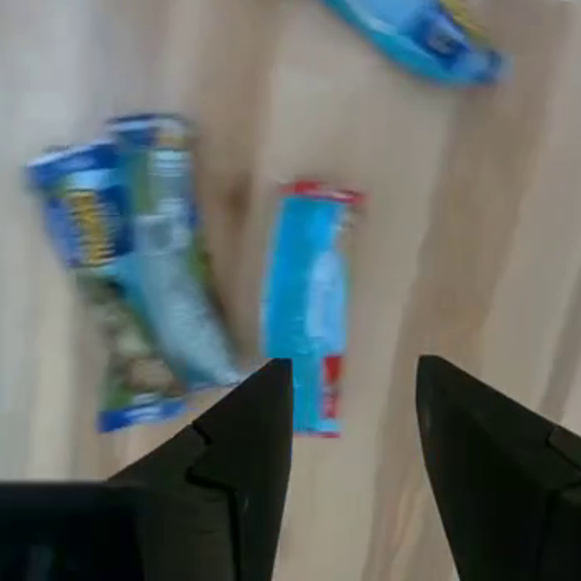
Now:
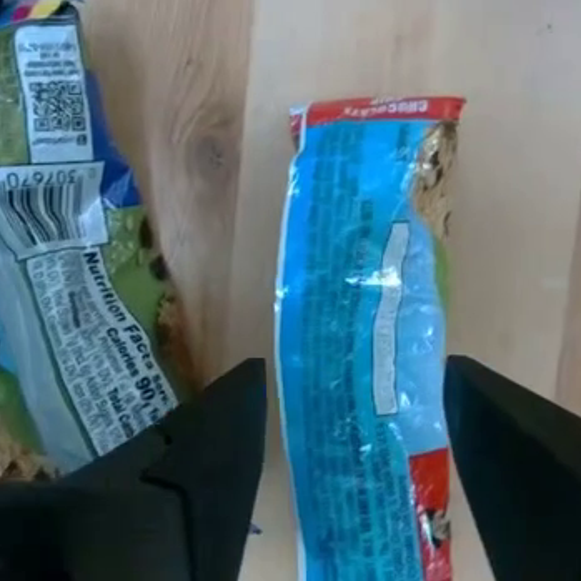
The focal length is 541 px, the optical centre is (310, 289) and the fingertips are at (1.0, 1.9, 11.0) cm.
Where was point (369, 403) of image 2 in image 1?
[306, 330]
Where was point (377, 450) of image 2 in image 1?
[307, 353]
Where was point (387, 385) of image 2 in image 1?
[315, 322]
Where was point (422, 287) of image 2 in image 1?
[336, 280]
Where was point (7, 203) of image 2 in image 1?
[147, 231]
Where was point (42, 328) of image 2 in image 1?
[158, 290]
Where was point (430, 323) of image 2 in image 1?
[338, 295]
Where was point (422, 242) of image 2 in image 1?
[337, 260]
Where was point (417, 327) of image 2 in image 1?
[329, 300]
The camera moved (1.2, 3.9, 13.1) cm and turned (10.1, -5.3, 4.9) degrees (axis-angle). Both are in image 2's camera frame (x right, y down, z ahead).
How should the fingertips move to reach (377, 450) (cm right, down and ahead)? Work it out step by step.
Same point in image 1: (307, 353)
Lens distortion: small
Corrected for the turn = (307, 353) rotated by (-10.1, 5.3, -4.9) degrees = (368, 451)
Disparity in x = 368 - 377 = -9 px, too small to triangulate
Depth ≈ 11.6 cm
Right of the camera = (x - centre x) * depth / focal length = (377 - 310) * 11.6 / 541 = 1.4 cm
Down from the camera = (y - centre y) * depth / focal length = (450 - 289) * 11.6 / 541 = 3.5 cm
From the fingertips = (right, down, depth) - fingertips = (1.4, 3.5, 11.6) - (1.0, 1.9, 11.0) = (0.4, 1.6, 0.6) cm
If I closed now, would that point be between the fingertips? maybe
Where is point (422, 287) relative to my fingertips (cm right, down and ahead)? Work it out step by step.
Same point in image 1: (336, 280)
Lens distortion: small
Corrected for the turn = (336, 280) rotated by (-10.1, 5.3, -4.9) degrees = (390, 372)
Disparity in y = 372 - 287 = 85 px
Pixels from centre = 372 - 289 = 83 px
Depth = (focal length * move down - pixels from centre * move ahead) / disparity = (541 * 3.9 - 83 * 13.1) / 85 = (2109.9 - 1087.3) / 85 = 1022.6 / 85 = 12.0 cm
Right of the camera = (x - centre x) * depth / focal length = (422 - 310) * 12.0 / 541 = 2.5 cm
Down from the camera = (y - centre y) * depth / focal length = (287 - 289) * 12.0 / 541 = 0.0 cm
From the fingertips = (right, down, depth) - fingertips = (2.5, 0.0, 12.0) - (1.0, 1.9, 11.0) = (1.5, -1.9, 1.0) cm
If I closed now, would that point be between the fingertips? no
